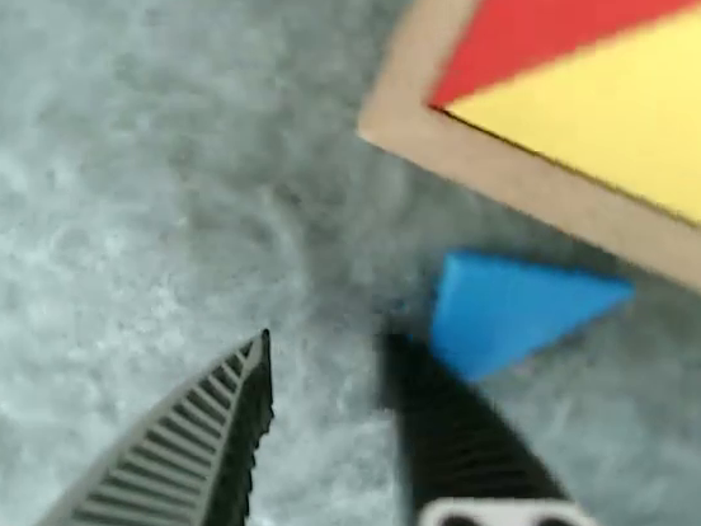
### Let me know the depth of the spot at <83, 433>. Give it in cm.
13 cm, roughly.

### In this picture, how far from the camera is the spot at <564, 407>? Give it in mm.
I'd estimate 120 mm.

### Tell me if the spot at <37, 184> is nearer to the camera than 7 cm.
No.

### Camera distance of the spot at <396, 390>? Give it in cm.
The camera is 11 cm from the spot at <396, 390>.

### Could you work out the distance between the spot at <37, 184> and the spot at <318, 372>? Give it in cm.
It's about 7 cm.

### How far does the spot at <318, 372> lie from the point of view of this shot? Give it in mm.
That's 125 mm.

